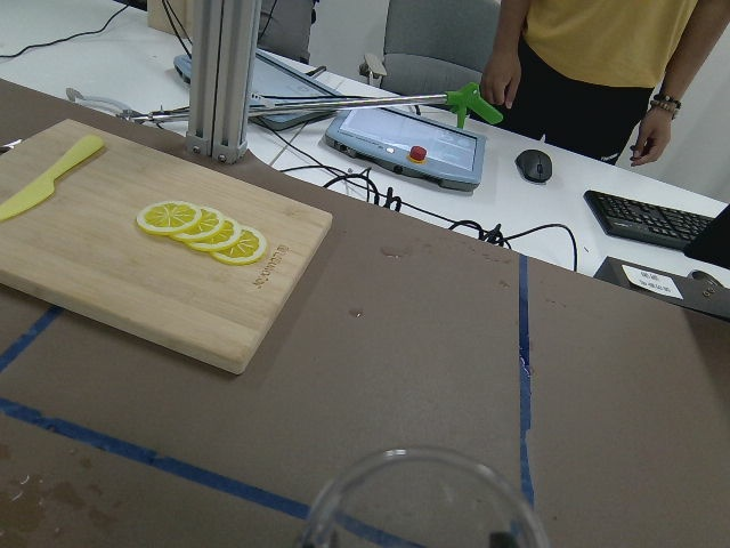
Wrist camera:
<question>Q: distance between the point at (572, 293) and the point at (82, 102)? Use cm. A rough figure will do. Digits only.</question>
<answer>83</answer>
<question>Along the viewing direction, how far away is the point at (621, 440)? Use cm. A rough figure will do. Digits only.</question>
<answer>47</answer>
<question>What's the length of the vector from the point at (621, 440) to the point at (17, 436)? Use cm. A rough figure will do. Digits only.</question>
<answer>47</answer>
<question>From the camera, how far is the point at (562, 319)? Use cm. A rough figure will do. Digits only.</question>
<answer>58</answer>
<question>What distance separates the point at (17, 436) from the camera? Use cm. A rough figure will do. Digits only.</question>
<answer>34</answer>
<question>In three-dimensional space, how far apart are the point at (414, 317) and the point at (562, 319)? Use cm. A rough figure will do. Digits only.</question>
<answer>18</answer>
